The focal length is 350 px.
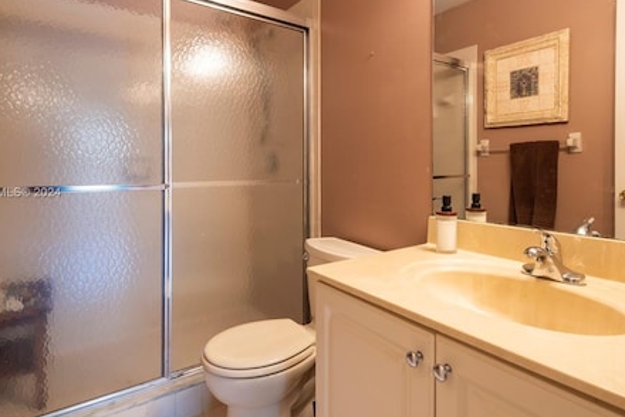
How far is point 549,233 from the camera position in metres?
0.97

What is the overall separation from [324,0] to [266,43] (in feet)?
1.24

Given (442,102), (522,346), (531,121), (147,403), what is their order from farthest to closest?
(147,403) > (442,102) > (531,121) > (522,346)

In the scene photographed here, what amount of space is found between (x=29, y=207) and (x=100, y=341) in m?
0.61

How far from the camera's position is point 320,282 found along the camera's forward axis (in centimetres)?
101

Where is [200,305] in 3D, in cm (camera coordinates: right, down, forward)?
(-53, 47, 179)

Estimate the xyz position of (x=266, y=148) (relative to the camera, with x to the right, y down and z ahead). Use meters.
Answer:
(-0.24, -0.33, 1.90)

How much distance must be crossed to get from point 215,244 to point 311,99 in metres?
0.93

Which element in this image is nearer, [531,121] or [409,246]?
[531,121]

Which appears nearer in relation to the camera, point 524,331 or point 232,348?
point 524,331

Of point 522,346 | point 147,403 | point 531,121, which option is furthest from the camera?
point 147,403

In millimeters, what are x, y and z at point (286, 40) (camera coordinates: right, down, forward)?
(-135, -938, 1918)

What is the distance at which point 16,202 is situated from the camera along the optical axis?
4.53ft

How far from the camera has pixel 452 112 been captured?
1.24m

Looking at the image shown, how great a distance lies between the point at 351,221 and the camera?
1.74 m

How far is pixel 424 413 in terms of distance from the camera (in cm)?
72

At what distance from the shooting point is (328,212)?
6.26 ft

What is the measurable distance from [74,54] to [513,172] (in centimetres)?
170

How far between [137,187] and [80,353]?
716 mm

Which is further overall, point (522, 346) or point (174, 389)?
point (174, 389)

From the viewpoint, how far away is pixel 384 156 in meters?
1.52

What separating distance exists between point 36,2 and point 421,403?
72.0 inches

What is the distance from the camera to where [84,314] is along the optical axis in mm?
1534
